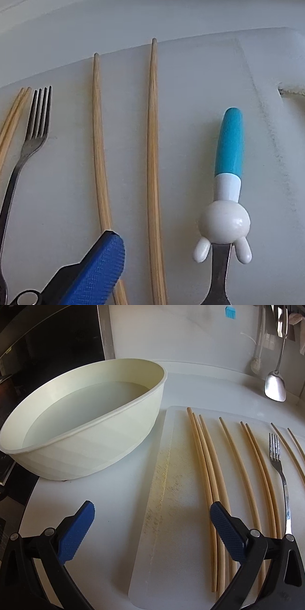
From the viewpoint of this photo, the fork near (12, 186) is 8 inches away.
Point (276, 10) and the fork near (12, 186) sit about 13 inches from each other.
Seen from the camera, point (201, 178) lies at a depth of 7 inches.
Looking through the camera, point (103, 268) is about 4 inches away.
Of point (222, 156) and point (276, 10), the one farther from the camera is point (276, 10).
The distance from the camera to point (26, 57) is 15 inches.
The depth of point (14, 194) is 8 inches.
